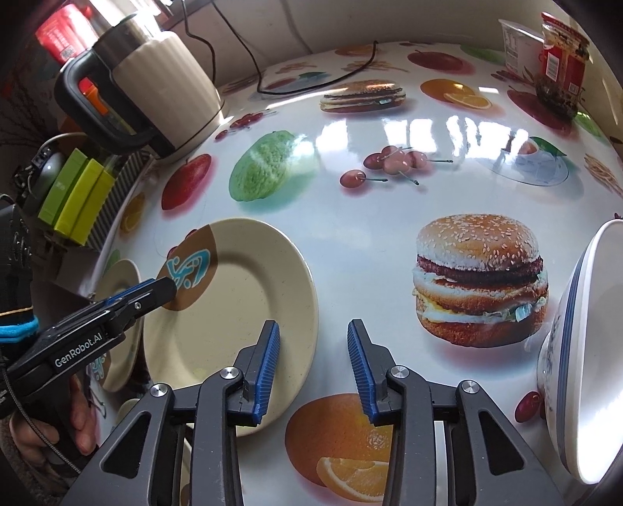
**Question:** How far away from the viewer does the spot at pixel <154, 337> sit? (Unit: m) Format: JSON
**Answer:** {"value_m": 0.154}

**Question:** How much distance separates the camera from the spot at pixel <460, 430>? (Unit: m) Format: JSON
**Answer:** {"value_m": 0.049}

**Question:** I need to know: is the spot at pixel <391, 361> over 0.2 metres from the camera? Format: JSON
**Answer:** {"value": false}

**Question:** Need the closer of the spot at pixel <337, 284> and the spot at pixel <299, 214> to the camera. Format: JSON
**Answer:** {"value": "spot at pixel <337, 284>"}

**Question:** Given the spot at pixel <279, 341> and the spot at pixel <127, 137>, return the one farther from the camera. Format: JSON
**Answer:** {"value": "spot at pixel <127, 137>"}

